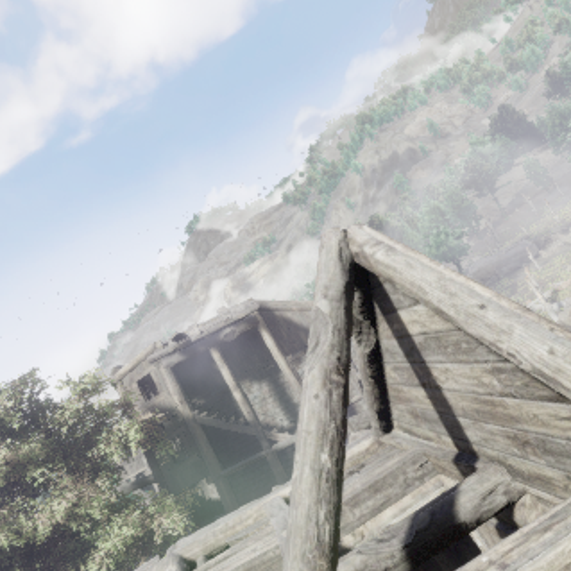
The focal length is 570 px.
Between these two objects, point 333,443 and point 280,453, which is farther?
point 280,453

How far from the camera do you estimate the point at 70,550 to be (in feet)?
54.0

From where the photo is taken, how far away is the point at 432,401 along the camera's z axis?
7952mm

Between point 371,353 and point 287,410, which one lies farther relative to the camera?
point 287,410

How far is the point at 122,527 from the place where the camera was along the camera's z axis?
15.7 m

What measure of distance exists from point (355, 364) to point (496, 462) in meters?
20.1

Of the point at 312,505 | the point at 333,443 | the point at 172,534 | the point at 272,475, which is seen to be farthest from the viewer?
the point at 272,475

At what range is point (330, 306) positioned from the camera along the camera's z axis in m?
6.41

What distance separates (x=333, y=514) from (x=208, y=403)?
2174 centimetres

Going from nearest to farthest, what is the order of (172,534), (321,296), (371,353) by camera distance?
(321,296)
(371,353)
(172,534)

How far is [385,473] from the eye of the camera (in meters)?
8.97

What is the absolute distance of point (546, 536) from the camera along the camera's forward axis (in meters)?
5.31

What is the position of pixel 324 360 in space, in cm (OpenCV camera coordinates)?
(34, 76, 605)

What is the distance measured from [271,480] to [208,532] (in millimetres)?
15971

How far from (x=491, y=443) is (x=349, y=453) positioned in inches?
181

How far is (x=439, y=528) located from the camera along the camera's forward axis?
6.68 metres

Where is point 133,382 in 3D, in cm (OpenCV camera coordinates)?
(-668, 417, 2418)

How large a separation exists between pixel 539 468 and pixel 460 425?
1417mm

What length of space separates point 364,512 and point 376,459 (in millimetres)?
1850

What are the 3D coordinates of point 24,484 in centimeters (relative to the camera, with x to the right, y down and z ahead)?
(-850, 643, 1777)

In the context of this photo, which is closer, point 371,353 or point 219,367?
point 371,353

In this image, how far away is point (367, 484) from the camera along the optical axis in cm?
894

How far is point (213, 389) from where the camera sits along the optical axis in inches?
1041
